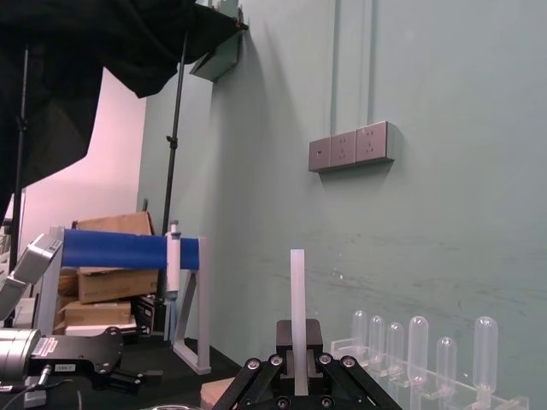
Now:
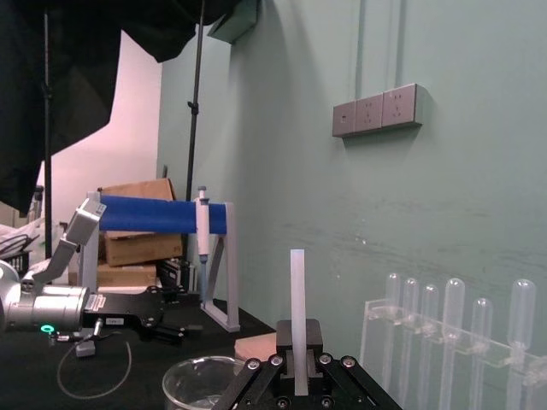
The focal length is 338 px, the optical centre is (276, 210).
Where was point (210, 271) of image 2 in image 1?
[182, 308]
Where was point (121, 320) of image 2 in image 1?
[73, 366]
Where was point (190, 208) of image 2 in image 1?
[161, 243]
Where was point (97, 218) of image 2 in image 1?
[50, 254]
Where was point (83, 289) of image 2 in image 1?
[32, 331]
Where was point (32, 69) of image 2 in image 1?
[8, 102]
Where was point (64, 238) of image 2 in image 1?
[12, 277]
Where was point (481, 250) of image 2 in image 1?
[455, 285]
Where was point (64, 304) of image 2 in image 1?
[8, 349]
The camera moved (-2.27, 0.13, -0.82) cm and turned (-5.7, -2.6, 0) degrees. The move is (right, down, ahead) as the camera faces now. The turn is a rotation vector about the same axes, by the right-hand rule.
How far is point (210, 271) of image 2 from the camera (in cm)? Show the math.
Same point in image 1: (182, 308)
Lens distortion: small
With the camera's turn undone = (182, 308) rotated by (5.7, 2.6, 0) degrees = (200, 272)
Shift in x = 200 - 210 = -10 px
Pixels from centre = 200 - 276 = -76 px
Depth = (focal length × move right - pixels from centre × move ahead) / shift = (338 × (-2.27) - (-76) × (-0.82)) / (-10) = (-767.26 - 62.32) / (-10) = -829.58 / (-10) = 83.0 cm
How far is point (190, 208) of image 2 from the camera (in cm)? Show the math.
Same point in image 1: (161, 243)
Lens distortion: small
With the camera's turn undone = (161, 243) rotated by (5.7, 2.6, 0) degrees = (178, 209)
Shift in x = 178 - 190 = -12 px
Pixels from centre = 178 - 276 = -98 px
Depth = (focal length × move right - pixels from centre × move ahead) / shift = (338 × (-2.27) - (-98) × (-0.82)) / (-12) = (-767.26 - 80.36) / (-12) = -847.62 / (-12) = 70.6 cm
